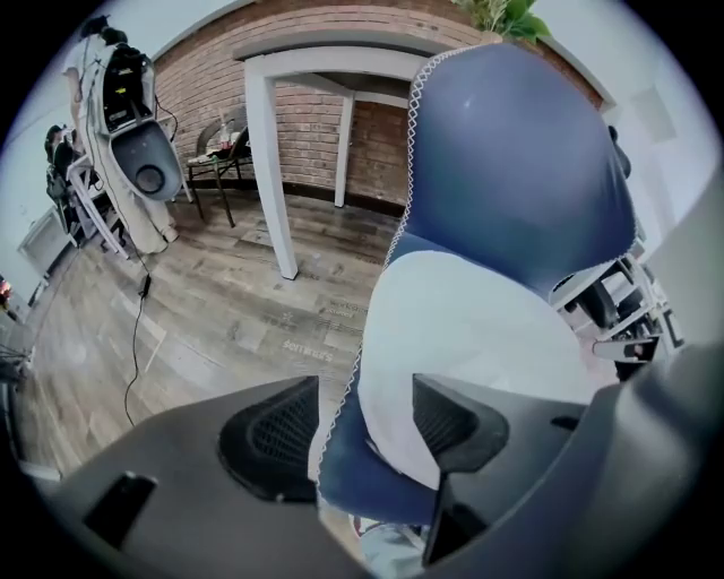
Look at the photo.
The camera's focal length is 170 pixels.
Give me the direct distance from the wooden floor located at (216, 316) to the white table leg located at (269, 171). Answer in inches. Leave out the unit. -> 22.6
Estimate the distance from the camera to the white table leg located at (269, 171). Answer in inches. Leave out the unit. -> 13.8
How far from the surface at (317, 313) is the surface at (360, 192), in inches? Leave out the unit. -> 35.8
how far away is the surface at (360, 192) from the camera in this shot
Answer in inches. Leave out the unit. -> 43.0
